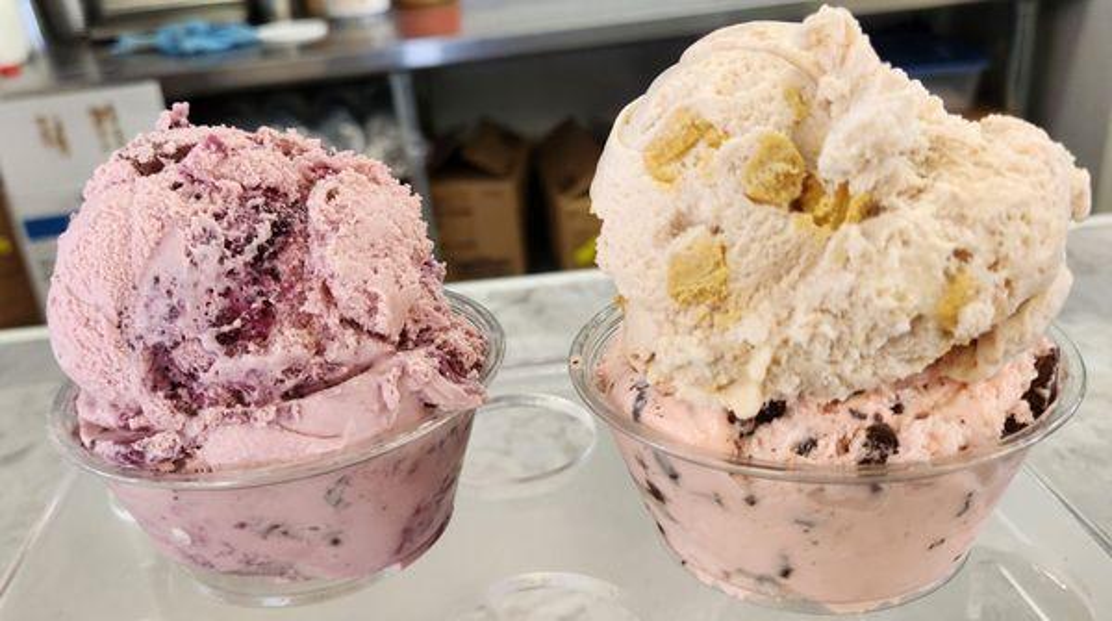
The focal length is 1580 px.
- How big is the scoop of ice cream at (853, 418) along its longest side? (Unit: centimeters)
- Approximately 8.0 cm.
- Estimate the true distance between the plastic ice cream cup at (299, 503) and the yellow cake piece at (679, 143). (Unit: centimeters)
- Approximately 10.6 cm.
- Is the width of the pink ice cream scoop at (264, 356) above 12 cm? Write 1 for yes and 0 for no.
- 0
